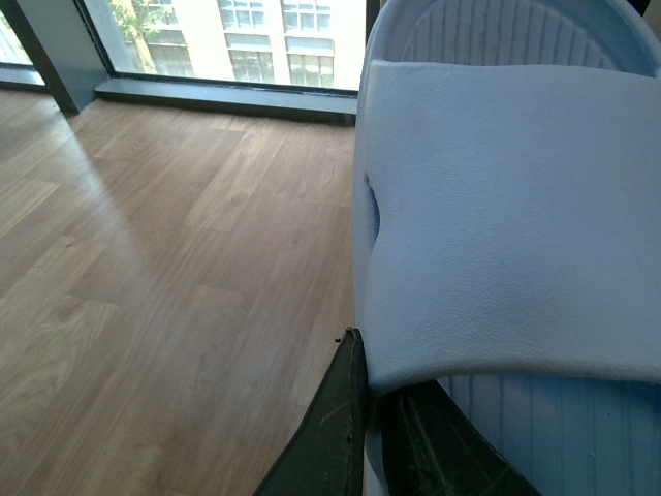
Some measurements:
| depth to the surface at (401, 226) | 84 millimetres |
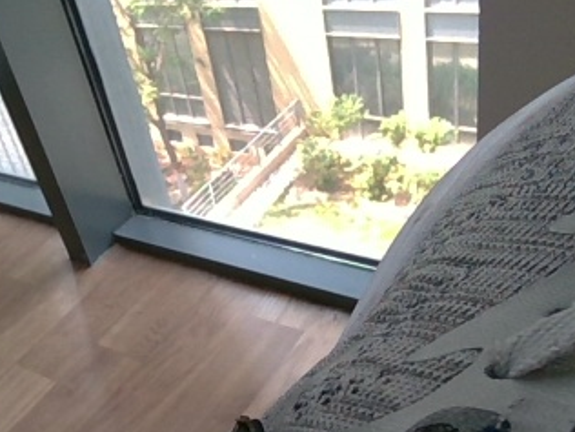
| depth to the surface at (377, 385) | 99 millimetres |
